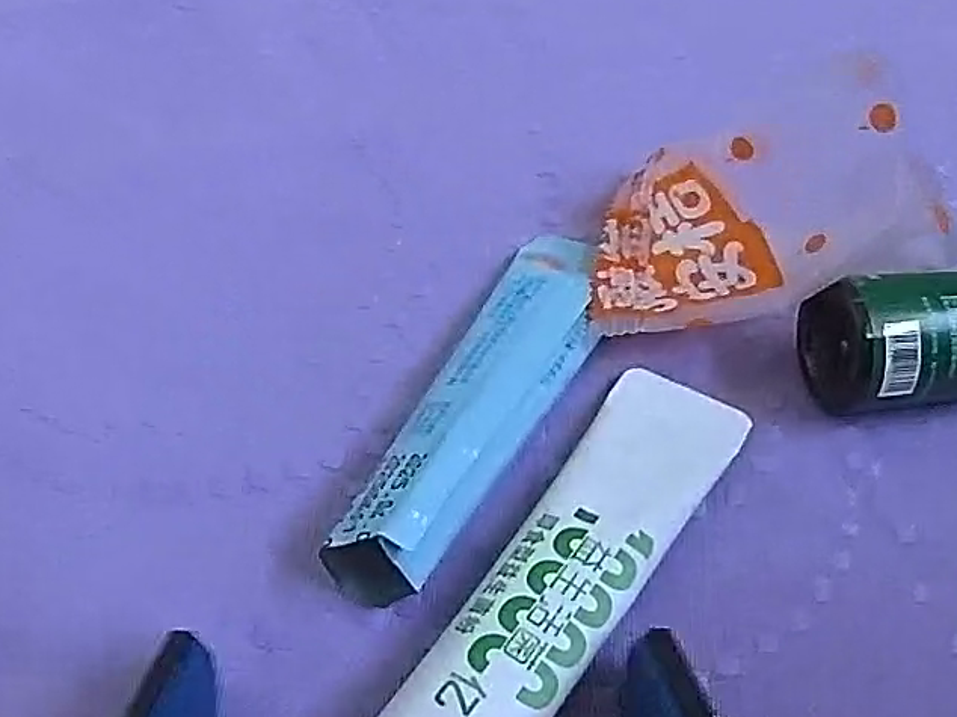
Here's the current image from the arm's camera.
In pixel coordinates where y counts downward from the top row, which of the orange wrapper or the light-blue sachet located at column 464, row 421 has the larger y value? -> The light-blue sachet.
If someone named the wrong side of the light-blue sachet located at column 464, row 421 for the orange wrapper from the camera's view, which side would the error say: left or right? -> Left.
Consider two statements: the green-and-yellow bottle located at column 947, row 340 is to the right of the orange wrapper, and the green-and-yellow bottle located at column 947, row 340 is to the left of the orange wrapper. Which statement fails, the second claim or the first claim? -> The second claim.
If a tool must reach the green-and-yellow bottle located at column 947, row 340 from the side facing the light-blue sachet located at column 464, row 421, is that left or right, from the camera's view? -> Left.
